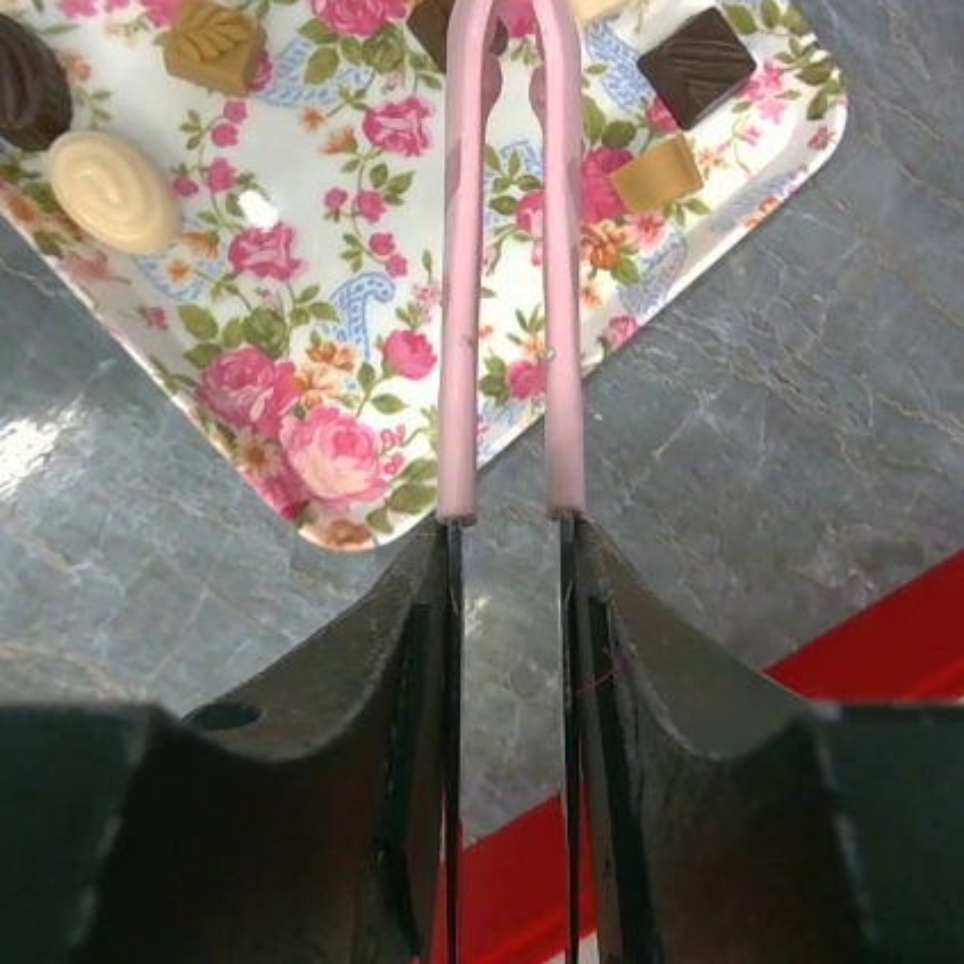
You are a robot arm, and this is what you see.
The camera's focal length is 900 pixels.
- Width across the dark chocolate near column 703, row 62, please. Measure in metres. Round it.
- About 0.03 metres.
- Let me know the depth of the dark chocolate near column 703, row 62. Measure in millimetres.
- Depth: 260 millimetres.
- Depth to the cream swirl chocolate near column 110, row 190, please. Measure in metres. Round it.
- I'd say 0.23 metres.
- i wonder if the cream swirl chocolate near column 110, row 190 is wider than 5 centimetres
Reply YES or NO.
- NO.
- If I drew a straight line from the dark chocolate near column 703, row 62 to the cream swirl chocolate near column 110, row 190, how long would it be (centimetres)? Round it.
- roughly 17 centimetres
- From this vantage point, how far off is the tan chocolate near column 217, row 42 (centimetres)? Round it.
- Somewhere near 24 centimetres.
